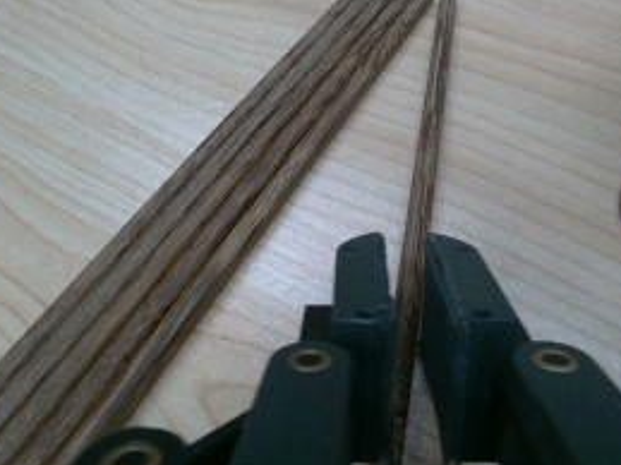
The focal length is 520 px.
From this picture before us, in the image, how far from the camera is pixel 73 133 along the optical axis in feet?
0.50

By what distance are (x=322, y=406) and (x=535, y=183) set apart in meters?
0.09

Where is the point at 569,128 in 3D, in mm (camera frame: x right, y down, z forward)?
(66, -27, 128)

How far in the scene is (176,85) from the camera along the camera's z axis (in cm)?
15.5

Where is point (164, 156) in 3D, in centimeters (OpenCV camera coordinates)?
(-3.9, -2.0, 14.4)

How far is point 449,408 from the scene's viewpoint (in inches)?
2.98

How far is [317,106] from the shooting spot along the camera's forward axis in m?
0.14

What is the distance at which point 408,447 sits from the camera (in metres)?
0.10

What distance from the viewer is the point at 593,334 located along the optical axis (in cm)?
10.5

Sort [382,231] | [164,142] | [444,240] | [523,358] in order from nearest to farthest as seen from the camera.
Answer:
[523,358]
[444,240]
[382,231]
[164,142]

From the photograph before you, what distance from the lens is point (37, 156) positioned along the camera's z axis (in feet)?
0.50

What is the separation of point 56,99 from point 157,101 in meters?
0.03

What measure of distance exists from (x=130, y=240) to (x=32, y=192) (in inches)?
1.45

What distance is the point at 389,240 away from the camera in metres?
0.12

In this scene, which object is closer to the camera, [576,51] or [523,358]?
[523,358]

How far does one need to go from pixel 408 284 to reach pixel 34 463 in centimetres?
8.5

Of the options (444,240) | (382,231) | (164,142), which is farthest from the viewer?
(164,142)

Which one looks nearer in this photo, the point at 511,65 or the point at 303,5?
the point at 511,65

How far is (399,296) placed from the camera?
9.6 cm

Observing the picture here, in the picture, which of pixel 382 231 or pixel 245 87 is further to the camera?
pixel 245 87

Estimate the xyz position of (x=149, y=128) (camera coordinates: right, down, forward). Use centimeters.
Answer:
(-4.4, -2.9, 14.9)

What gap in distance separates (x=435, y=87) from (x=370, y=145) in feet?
0.08

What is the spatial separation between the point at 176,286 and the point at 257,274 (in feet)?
0.06
